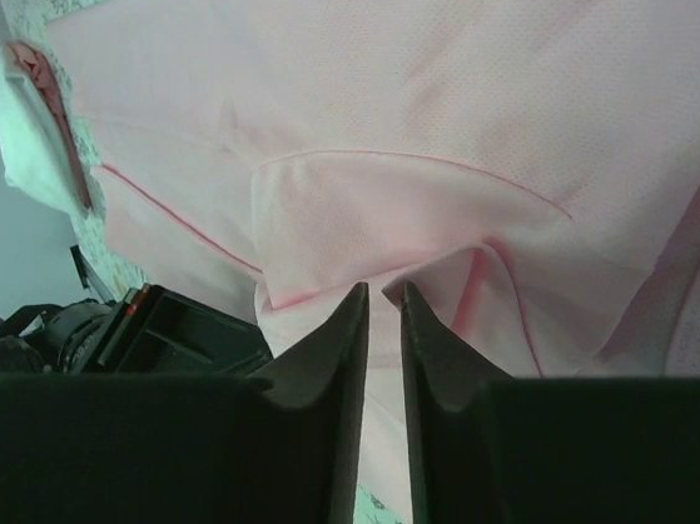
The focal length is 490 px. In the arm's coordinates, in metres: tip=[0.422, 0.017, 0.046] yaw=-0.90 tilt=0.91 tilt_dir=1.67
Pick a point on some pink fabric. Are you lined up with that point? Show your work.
Pink fabric: at (506, 120)
Where the gripper would land if it went straight down: (414, 277)
Gap right in the picture ≈ 0.020 m
Gap up in the picture ≈ 0.051 m
Picture right, in the arm's axes = (cos(yaw), sin(yaw)) = (cos(-0.90), sin(-0.90)) = (0.622, -0.783)
Picture up, in the arm's axes = (-sin(yaw), cos(yaw)) = (0.783, 0.622)
Move = gap right * picture right + gap up * picture up = 0.020 * (0.622, -0.783) + 0.051 * (0.783, 0.622) = (0.052, 0.016) m
Target = tip + move = (0.422, 0.017) + (0.052, 0.016) = (0.474, 0.033) m
Length of the move = sqrt(0.052^2 + 0.016^2) = 0.054 m
Lined up (within 0.02 m)? 0.054 >= 0.02, so no
